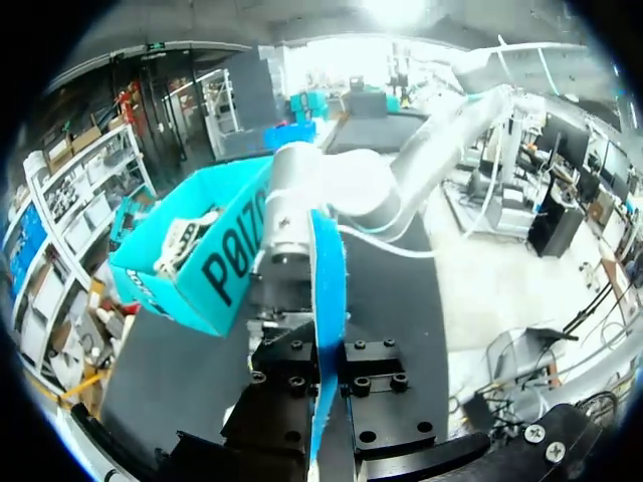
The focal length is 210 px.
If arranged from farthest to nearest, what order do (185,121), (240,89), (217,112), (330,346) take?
(217,112), (185,121), (240,89), (330,346)

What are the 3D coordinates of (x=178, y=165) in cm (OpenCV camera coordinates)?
(-242.5, -132.7, 265.4)

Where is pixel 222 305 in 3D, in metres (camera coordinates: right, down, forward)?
(-0.175, 0.099, 0.316)

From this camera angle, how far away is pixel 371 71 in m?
3.052

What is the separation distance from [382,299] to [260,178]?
1.123ft

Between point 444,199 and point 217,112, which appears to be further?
point 217,112

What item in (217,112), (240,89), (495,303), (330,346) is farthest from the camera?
(217,112)

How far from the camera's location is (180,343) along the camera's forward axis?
29.9 centimetres

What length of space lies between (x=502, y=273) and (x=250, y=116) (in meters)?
2.343

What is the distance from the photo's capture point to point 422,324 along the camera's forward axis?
31.8cm

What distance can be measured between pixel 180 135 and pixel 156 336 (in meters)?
3.921

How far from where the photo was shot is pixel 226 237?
12.76 inches

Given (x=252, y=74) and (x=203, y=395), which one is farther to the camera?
(x=252, y=74)

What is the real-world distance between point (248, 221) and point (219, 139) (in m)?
3.864

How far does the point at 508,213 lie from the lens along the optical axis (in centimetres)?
125.7

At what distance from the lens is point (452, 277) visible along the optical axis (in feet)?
4.131

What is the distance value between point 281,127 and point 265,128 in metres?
0.185

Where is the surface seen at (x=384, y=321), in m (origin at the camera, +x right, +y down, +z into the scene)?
(0.096, 0.126, 0.331)

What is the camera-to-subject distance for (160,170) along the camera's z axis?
2377 mm

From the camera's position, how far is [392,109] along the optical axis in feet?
6.761

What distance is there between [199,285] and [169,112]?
3977 mm

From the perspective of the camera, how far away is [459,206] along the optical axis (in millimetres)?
1734

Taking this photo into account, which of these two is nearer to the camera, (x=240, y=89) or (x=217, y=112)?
(x=240, y=89)
